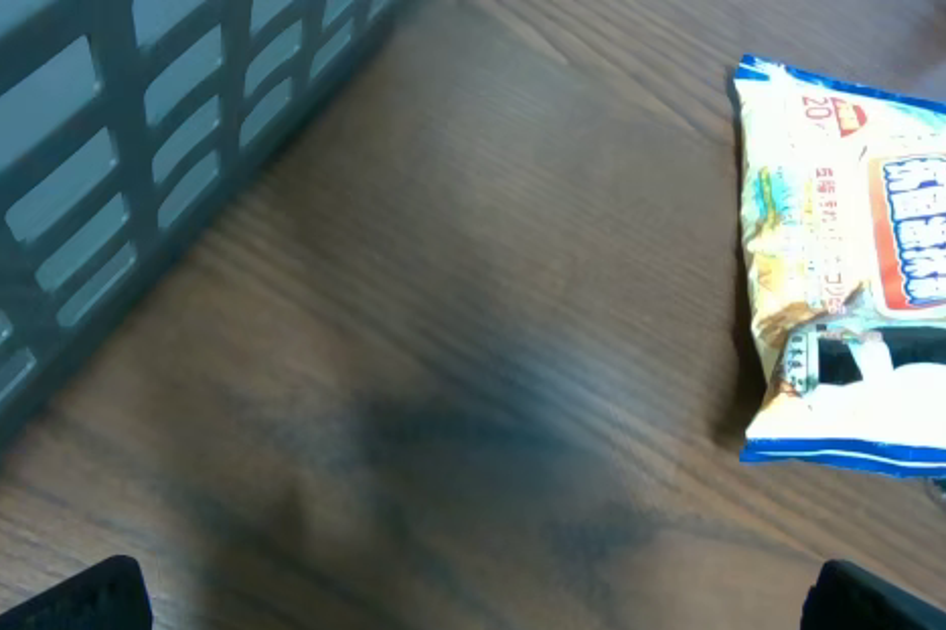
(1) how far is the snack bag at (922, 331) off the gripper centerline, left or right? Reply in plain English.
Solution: Seen from the wrist camera, the snack bag at (922, 331) is offset from the fingertips by 5.9 in right.
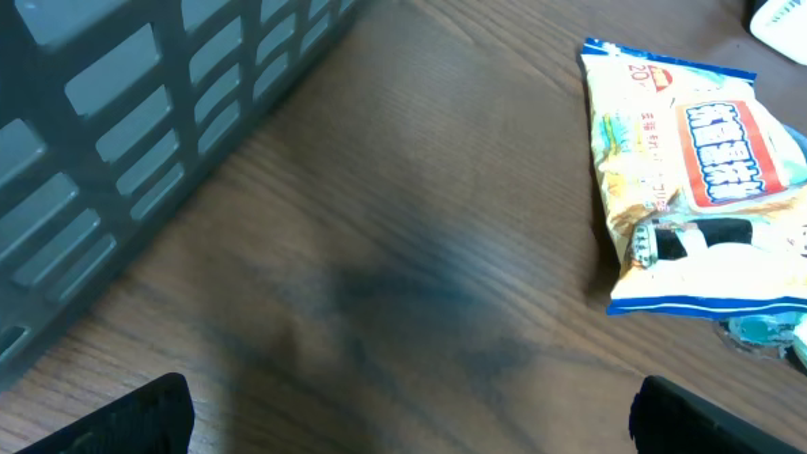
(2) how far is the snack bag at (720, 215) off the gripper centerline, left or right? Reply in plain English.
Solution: Seen from the wrist camera, the snack bag at (720, 215) is offset from the fingertips by 6.2 in right.
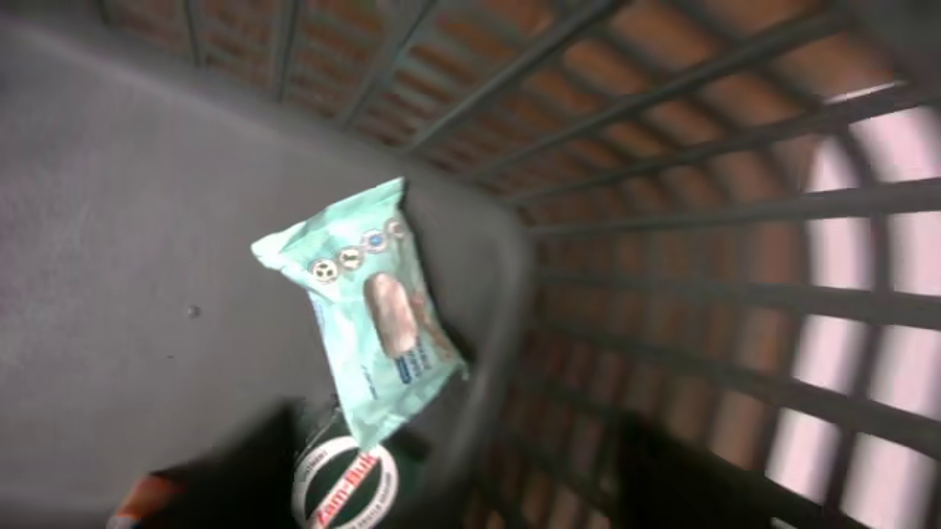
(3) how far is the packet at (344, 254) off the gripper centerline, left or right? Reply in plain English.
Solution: Seen from the wrist camera, the packet at (344, 254) is offset from the fingertips by 2.7 in left.
